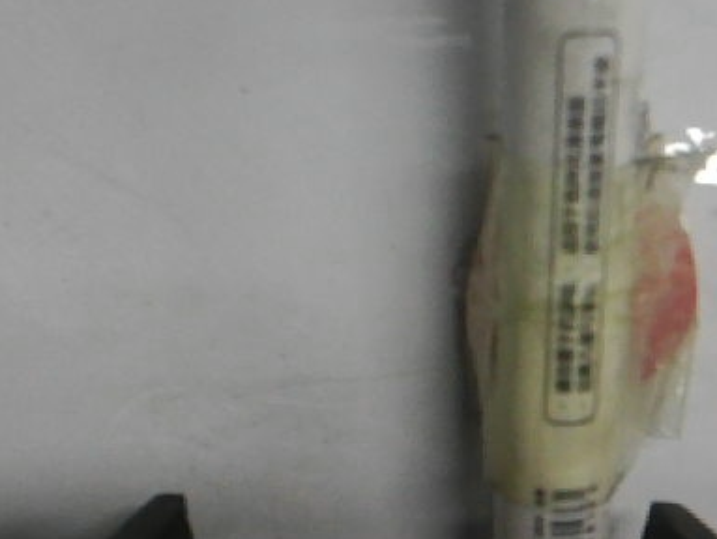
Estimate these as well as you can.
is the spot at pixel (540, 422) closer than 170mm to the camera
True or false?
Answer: True.
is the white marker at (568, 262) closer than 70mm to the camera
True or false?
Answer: False.
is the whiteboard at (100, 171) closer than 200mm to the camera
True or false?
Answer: True.
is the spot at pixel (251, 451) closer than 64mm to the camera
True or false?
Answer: False.
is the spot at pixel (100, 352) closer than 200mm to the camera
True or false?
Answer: True.
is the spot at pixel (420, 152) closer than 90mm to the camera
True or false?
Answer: False.
